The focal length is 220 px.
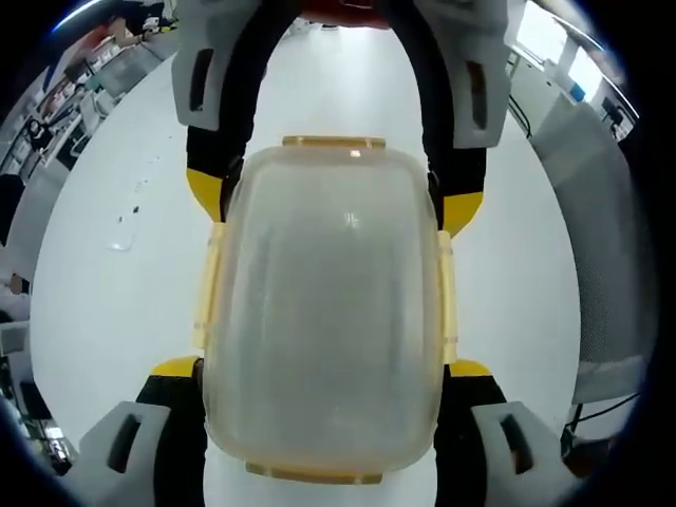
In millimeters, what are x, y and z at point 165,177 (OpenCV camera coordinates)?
(-211, -98, 214)

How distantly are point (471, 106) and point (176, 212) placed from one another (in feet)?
0.84

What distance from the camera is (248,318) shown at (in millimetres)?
126

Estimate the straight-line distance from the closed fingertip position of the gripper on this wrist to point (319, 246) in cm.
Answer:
5.8

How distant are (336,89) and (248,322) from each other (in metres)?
0.31

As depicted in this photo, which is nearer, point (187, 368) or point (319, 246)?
point (187, 368)

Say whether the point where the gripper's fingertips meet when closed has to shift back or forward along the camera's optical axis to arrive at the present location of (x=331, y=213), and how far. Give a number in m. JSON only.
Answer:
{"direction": "forward", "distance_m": 0.022}

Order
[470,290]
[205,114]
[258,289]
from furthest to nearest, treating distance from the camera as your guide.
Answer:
[470,290]
[258,289]
[205,114]

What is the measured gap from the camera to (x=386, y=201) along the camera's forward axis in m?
0.15

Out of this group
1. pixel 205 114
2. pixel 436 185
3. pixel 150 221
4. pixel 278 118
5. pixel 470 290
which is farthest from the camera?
pixel 278 118

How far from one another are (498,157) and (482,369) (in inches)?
10.73

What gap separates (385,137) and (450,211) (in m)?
0.16

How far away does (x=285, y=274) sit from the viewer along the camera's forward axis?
0.14m

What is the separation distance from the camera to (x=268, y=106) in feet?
0.81

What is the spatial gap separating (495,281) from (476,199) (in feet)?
0.39

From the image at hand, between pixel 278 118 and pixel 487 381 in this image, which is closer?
pixel 487 381

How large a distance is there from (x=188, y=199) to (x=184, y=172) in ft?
0.16

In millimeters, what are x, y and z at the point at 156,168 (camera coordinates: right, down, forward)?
(-242, -120, 223)

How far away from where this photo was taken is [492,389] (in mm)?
62

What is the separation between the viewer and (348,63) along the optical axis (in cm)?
29.2

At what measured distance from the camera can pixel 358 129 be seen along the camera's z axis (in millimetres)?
223

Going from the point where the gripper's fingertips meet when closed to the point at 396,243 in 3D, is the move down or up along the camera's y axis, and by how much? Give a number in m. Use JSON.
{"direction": "up", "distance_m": 0.058}

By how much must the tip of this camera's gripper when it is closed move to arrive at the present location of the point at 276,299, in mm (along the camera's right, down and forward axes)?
(-31, -24, 7)

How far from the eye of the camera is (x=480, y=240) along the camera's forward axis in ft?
0.57

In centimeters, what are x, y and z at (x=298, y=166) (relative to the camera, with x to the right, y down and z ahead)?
(-2.4, -6.5, 15.3)

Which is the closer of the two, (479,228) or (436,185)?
(436,185)

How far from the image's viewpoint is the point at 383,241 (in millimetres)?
142
